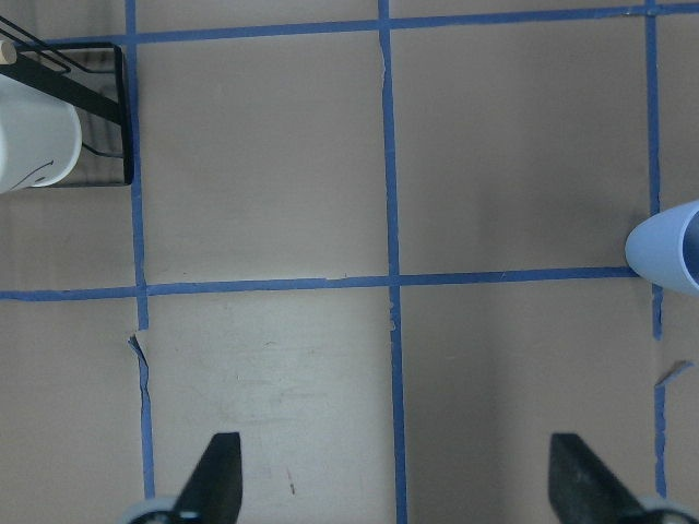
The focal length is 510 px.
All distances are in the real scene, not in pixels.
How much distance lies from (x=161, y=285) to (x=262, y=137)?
17.1cm

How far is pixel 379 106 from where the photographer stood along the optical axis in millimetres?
472

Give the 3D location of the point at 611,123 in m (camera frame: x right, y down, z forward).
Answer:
(0.237, -0.129, 0.464)

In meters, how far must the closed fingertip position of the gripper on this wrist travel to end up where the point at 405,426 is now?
0.334

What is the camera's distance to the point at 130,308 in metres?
0.485

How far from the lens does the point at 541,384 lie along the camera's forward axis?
47.3 cm

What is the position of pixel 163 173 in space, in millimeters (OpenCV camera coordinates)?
(-180, -87, 481)

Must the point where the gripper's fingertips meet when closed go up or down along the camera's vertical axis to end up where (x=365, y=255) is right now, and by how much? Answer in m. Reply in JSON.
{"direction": "up", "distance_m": 0.065}

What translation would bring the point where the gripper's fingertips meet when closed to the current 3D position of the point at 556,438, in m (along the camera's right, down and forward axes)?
(0.045, -0.008, -0.018)

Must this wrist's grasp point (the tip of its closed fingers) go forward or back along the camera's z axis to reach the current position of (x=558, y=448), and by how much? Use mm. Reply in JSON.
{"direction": "back", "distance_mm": 21}

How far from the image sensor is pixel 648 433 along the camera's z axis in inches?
18.49

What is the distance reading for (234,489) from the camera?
139 millimetres

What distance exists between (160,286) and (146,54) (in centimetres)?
22.1

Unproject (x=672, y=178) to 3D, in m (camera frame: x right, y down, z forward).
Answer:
(0.293, -0.079, 0.463)

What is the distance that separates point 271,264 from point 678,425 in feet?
1.339

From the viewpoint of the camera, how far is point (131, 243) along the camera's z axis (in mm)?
484

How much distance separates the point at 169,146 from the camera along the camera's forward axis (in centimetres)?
48.1

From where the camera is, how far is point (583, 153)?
466 millimetres

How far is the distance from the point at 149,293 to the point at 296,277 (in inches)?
5.61

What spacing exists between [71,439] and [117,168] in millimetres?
266

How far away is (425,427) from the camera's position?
18.81 inches

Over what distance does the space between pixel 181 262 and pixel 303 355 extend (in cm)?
14.6
